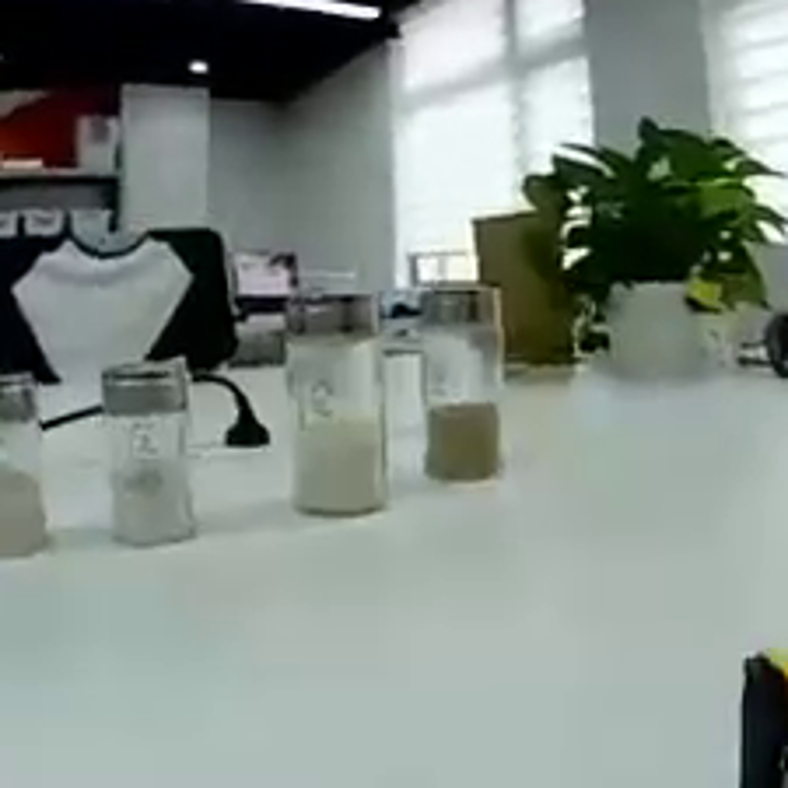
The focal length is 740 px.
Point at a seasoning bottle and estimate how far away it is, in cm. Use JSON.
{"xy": [334, 355], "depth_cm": 38.9}
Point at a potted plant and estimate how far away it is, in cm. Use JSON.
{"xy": [660, 229], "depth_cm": 92.4}
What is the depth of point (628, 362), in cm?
95.9
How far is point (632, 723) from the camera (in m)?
0.179
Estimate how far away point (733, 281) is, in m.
0.947
